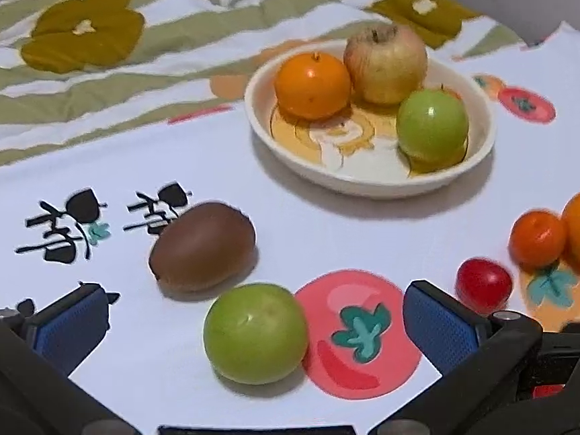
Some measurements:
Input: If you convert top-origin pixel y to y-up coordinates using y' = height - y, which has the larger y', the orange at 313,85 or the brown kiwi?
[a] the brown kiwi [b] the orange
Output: b
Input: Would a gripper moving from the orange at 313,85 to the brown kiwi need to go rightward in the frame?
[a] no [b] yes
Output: a
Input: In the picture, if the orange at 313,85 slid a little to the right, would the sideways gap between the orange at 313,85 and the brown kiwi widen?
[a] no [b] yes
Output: b
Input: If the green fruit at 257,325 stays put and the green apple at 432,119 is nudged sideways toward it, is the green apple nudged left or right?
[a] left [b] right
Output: a
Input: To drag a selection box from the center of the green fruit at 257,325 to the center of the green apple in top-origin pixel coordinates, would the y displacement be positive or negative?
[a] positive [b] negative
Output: b
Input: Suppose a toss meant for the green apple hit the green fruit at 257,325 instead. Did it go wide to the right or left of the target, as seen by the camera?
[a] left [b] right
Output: a
